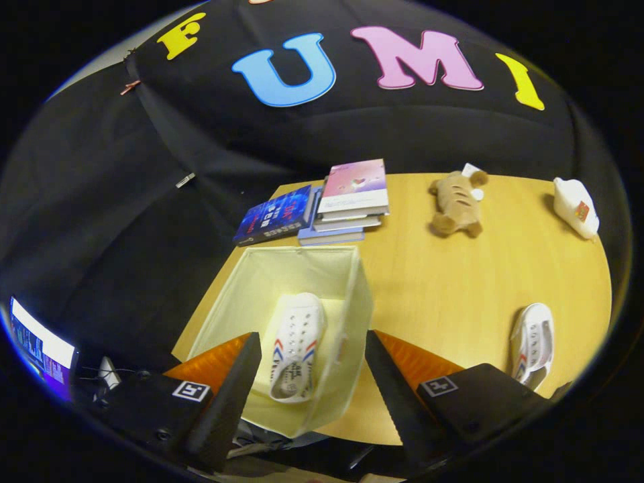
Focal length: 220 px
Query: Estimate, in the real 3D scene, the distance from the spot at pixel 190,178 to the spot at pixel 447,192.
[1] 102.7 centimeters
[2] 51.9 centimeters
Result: [1] 102.7 centimeters
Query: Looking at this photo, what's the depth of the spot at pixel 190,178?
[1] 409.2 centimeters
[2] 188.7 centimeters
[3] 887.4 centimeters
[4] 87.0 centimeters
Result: [4] 87.0 centimeters
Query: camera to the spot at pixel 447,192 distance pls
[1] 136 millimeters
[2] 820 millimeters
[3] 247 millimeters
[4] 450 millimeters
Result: [4] 450 millimeters
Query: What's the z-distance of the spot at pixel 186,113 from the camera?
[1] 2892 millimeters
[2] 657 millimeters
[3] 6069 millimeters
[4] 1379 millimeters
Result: [2] 657 millimeters
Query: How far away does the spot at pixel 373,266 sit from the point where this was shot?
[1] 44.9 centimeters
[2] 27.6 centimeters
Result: [1] 44.9 centimeters
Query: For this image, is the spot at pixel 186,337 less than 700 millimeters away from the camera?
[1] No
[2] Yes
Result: [2] Yes
